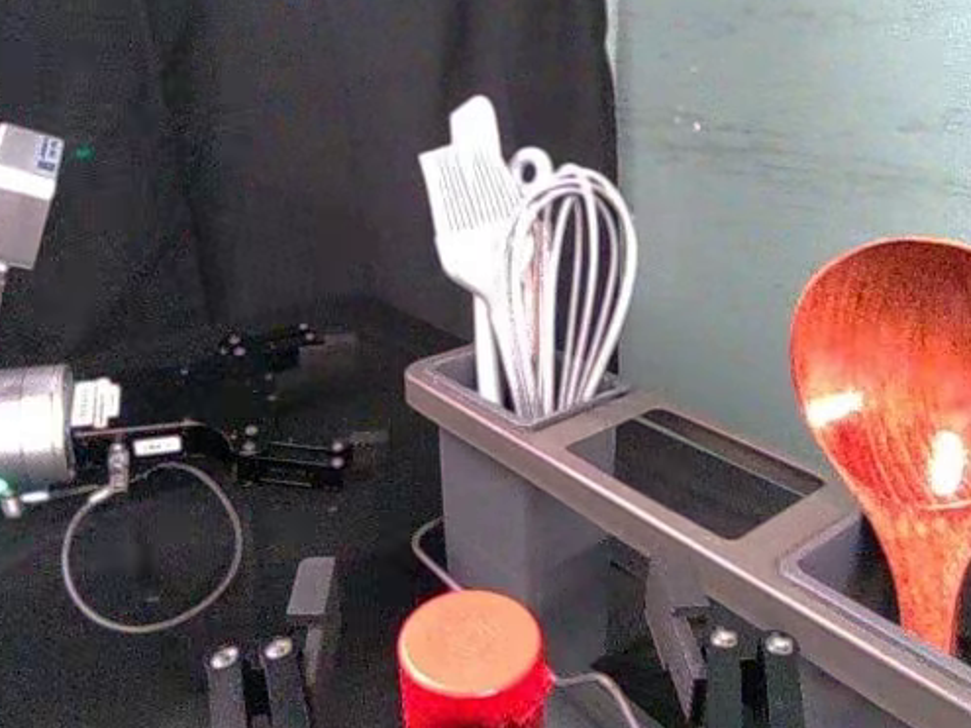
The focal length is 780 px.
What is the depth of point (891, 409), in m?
0.197
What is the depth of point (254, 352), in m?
0.421
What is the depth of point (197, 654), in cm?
37.7
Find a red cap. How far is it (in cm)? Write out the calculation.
Position in the image: (471, 664)
Opposite edges: (398, 675), (546, 654)
Size in the image = √((546 − 398)² + (675 − 654)²) = 149 px
True size ≈ 2.9 cm
Depth = focal length × true size / size in the image = 780 × 2.9 / 149 = 15.2 cm
